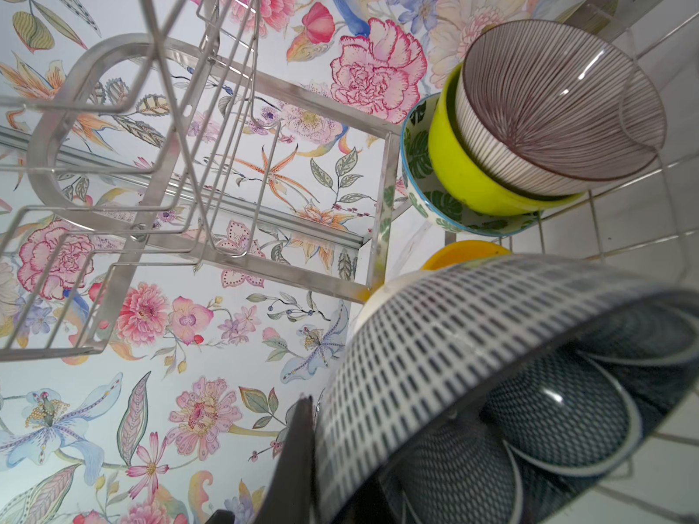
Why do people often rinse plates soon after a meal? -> So food doesn't dry on
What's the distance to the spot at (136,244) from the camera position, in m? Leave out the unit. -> 0.182
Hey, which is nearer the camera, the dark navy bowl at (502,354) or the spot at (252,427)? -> dark navy bowl at (502,354)
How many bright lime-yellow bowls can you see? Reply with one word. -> One
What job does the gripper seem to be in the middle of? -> It seems to be handling dishes at a wire rack.
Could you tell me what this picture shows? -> Patterned and colourful bowls sit by a metal wire rack, with a white surface covered in painted-looking flowers behind them.
